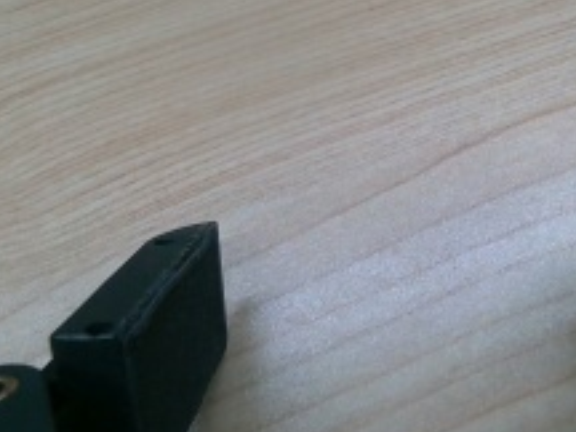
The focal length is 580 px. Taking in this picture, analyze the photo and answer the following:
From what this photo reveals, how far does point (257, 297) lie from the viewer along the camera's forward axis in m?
0.108

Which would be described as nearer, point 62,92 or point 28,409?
point 28,409

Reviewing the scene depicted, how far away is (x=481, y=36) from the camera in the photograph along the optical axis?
13.6 centimetres

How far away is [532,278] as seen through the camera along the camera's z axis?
0.339 feet

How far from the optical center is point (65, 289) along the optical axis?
0.373 feet

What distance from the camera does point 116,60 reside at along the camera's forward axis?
14.4 cm

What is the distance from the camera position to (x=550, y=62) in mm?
130

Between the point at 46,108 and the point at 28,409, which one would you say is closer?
the point at 28,409

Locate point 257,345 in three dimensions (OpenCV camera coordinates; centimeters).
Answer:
(-0.5, 2.3, 10.3)

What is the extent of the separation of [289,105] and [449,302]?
57 millimetres

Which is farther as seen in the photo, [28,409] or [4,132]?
[4,132]

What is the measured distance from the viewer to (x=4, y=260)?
0.386 ft

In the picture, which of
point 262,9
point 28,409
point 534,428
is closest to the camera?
point 28,409

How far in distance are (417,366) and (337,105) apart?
61 millimetres

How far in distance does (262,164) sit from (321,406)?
0.052m

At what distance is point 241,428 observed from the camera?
0.096 m

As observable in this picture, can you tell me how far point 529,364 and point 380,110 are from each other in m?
0.063

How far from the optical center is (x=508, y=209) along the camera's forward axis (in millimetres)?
111

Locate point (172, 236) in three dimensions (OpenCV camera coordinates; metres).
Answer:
(-0.017, 0.003, 0.088)

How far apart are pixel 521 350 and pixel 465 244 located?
2.3 centimetres

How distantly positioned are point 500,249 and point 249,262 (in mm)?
48

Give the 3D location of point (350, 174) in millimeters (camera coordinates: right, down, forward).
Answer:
(13, -9, 120)

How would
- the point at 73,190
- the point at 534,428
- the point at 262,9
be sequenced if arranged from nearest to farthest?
the point at 534,428 < the point at 73,190 < the point at 262,9
